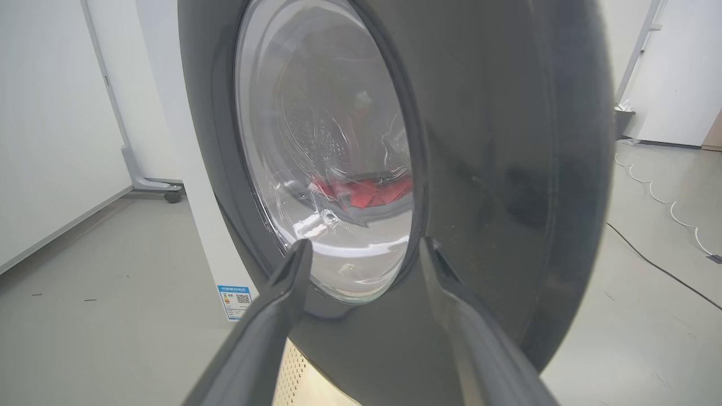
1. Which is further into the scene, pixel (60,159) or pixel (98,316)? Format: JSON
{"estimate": "pixel (60,159)"}
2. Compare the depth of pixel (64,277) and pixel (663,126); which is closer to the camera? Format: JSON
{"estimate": "pixel (64,277)"}
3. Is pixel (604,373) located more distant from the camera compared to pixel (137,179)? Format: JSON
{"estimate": false}
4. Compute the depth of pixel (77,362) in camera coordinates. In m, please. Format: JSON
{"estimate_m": 0.484}
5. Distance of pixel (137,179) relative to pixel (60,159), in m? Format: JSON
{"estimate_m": 0.227}
